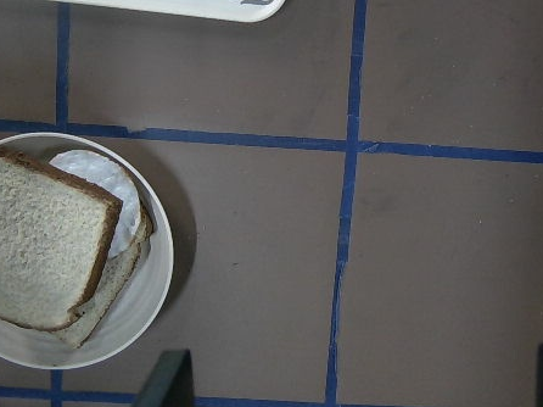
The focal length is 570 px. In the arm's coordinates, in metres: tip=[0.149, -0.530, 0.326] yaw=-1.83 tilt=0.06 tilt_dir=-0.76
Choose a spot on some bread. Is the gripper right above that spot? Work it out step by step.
Bread: at (44, 233)
Spot straight below the gripper: (323, 201)
Gap right in the image ≈ -0.220 m
Gap up in the image ≈ -0.015 m
Image right, in the arm's axes = (cos(yaw), sin(yaw)) = (cos(-1.83), sin(-1.83)) = (-0.256, -0.967)
Image up, in the arm's axes = (-sin(yaw), cos(yaw)) = (0.967, -0.256)
Move = gap right × image right + gap up × image up = -0.220 × (-0.256, -0.967) + (-0.015) × (0.967, -0.256) = (0.042, 0.217) m
Goal = tip + move = (0.149, -0.530) + (0.042, 0.217) = (0.191, -0.313) m
Length of the move = √(0.042² + 0.217²) = 0.221 m
Lined up (within 0.02 m)? 0.221 ≥ 0.02, so no
